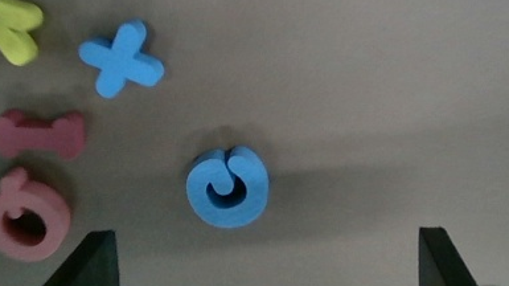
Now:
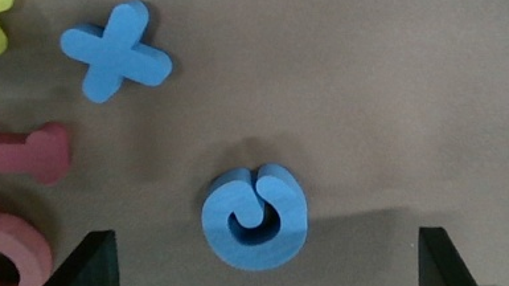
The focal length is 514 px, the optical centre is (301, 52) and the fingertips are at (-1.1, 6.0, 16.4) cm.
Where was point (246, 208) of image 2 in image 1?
[221, 180]
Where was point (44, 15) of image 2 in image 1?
[66, 30]
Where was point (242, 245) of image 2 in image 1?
[217, 208]
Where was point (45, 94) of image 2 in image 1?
[67, 90]
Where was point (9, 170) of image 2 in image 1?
[39, 147]
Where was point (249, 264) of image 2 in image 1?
[223, 222]
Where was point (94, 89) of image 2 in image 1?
[104, 87]
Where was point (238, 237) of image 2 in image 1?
[214, 202]
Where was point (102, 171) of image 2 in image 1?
[110, 149]
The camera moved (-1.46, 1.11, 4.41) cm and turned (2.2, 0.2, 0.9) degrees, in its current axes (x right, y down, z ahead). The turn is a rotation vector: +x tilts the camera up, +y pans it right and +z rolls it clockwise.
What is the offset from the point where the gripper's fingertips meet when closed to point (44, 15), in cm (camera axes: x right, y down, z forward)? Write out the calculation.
In image 1: (66, 30)
Lens distortion: small
Corrected for the turn = (66, 30) rotated by (-2.2, -0.2, -0.9) degrees = (64, 53)
Disparity in y = 53 - 15 = 38 px
Pixels from centre = 53 - 52 = 1 px
Depth = (focal length * move down - pixels from centre * move ahead) / disparity = (514 * 1.11 - 1 * 4.41) / 38 = (570.54 - 4.41) / 38 = 566.13 / 38 = 14.9 cm
Right of the camera = (x - centre x) * depth / focal length = (44 - 301) * 14.9 / 514 = -7.5 cm
Down from the camera = (y - centre y) * depth / focal length = (15 - 52) * 14.9 / 514 = -1.1 cm
From the fingertips = (right, down, depth) - fingertips = (-7.5, -1.1, 14.9) - (-1.1, 6.0, 16.4) = (-6.4, -7.1, -1.5) cm
Between the fingers? no
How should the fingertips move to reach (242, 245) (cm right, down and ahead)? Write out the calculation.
In image 1: (217, 208)
Lens distortion: small
Corrected for the turn = (217, 208) rotated by (-2.2, -0.2, -0.9) degrees = (217, 231)
Disparity in x = 217 - 242 = -25 px
Pixels from centre = 217 - 301 = -84 px
Depth = (focal length * move right - pixels from centre * move ahead) / disparity = (514 * (-1.46) - (-84) * 4.41) / (-25) = (-750.44 - (-370.44)) / (-25) = -380 / (-25) = 15.2 cm
Right of the camera = (x - centre x) * depth / focal length = (242 - 301) * 15.2 / 514 = -1.7 cm
Down from the camera = (y - centre y) * depth / focal length = (245 - 52) * 15.2 / 514 = 5.7 cm
From the fingertips = (right, down, depth) - fingertips = (-1.7, 5.7, 15.2) - (-1.1, 6.0, 16.4) = (-0.6, -0.3, -1.2) cm
Between the fingers? yes
